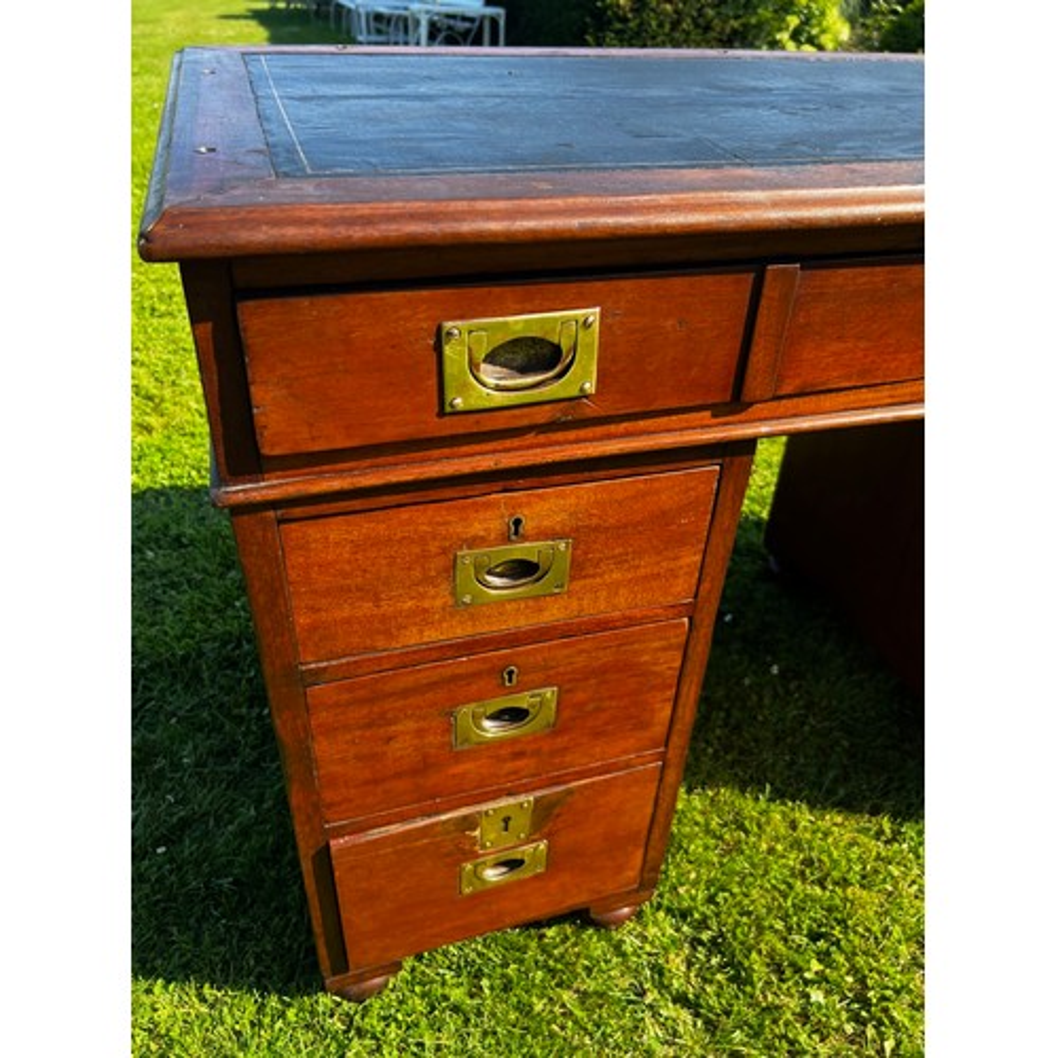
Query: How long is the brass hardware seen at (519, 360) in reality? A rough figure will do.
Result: 112 mm
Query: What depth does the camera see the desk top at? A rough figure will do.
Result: 1153 mm
